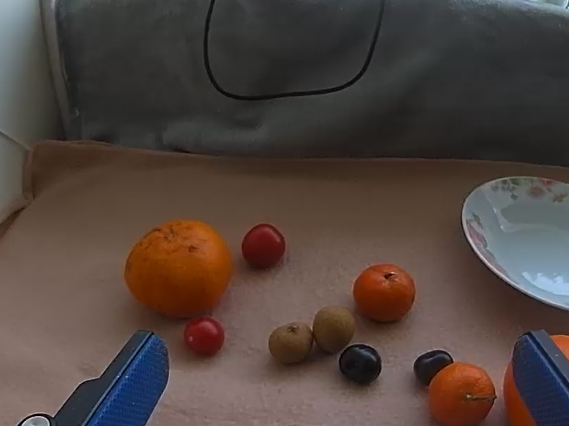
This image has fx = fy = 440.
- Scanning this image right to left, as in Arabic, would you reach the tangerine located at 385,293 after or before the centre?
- Before.
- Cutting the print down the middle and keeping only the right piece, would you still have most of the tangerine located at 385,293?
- Yes.
